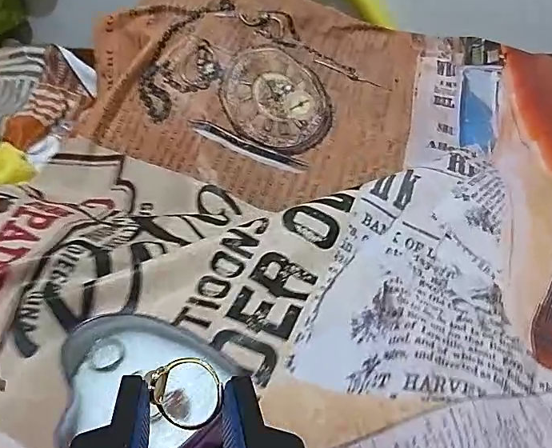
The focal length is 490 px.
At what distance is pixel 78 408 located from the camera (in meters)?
0.227

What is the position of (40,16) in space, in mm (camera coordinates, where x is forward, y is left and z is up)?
(1517, 801, 770)

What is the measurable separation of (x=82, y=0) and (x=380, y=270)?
1529 mm

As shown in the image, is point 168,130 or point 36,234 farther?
point 168,130

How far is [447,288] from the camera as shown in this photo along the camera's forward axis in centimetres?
32.8

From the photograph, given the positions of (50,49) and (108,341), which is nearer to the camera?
(108,341)

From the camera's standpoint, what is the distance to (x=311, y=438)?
0.232m

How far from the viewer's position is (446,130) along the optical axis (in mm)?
564

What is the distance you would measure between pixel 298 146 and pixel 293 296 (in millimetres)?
246

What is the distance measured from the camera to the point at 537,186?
0.441m

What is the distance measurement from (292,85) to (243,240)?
0.277 meters

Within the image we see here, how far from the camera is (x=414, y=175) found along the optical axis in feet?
1.280

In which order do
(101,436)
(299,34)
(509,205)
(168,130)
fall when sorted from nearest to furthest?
1. (101,436)
2. (509,205)
3. (168,130)
4. (299,34)

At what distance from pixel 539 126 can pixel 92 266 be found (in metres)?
0.521

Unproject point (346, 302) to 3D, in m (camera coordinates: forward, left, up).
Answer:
(0.309, -0.046, -0.048)

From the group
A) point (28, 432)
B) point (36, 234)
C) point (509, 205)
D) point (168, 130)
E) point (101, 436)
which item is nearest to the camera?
point (101, 436)

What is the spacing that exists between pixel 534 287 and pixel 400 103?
313 millimetres

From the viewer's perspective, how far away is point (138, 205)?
469 mm

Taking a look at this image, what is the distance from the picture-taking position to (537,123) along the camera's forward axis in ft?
1.764

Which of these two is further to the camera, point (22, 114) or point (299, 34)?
point (22, 114)

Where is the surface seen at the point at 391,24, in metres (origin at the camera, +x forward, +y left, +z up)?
(1.249, -0.332, 0.540)

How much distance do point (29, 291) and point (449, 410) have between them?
264 mm

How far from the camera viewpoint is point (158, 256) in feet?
1.028
